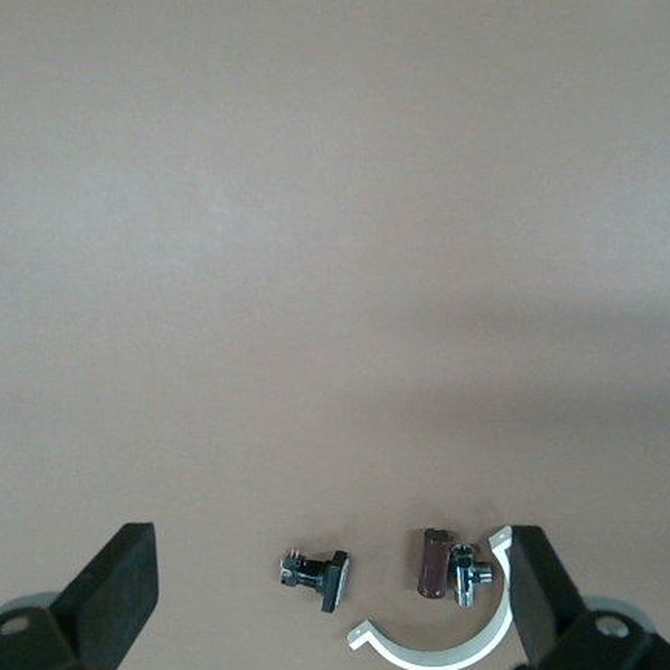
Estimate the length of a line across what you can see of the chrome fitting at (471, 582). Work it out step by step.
Real size ~ 5.9 cm
Edge pixels: (471, 545), (471, 604)
Apparent size = 604 - 545 = 59 px
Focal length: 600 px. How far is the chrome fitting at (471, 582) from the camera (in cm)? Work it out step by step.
Depth = focal length * real size / apparent size = 600 * 5.9 / 59 = 60.0 cm
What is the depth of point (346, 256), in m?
0.577
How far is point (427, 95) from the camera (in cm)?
56.2
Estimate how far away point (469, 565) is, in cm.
59.4
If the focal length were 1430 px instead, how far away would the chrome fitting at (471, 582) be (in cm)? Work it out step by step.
Depth = focal length * real size / apparent size = 1430 * 5.9 / 59 = 143.0 cm
